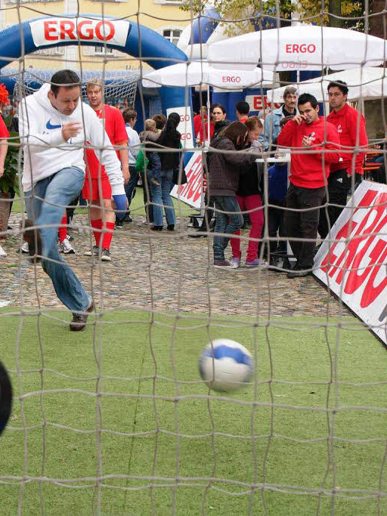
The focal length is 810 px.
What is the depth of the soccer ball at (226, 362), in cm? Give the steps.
Endpoints: (198, 365), (254, 365)
True size ≈ 24.8 cm
Size in pixels = 254 - 198 = 56 px
Depth = focal length × true size / size in pixels = 810 × 24.8 / 56 = 358.7 cm
